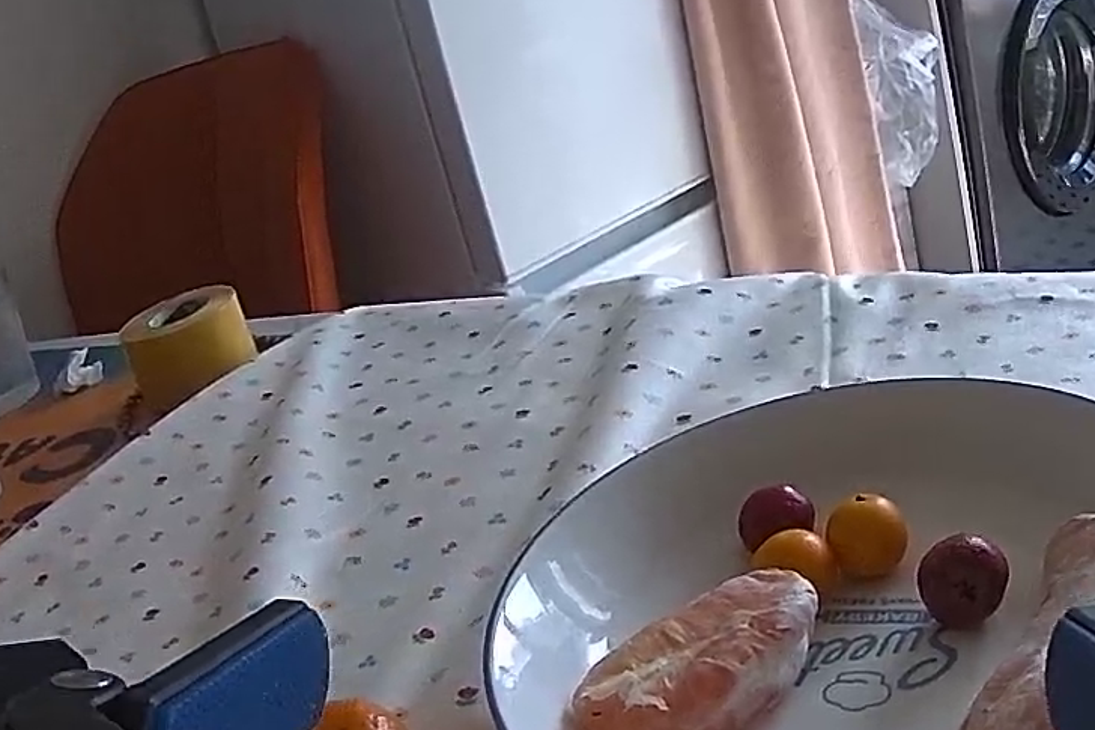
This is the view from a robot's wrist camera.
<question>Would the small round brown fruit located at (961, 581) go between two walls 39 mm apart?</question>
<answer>Yes.</answer>
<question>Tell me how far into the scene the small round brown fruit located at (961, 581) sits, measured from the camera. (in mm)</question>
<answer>304</answer>
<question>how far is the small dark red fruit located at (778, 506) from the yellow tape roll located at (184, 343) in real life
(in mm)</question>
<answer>426</answer>
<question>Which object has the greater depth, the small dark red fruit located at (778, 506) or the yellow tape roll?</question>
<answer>yellow tape roll</answer>
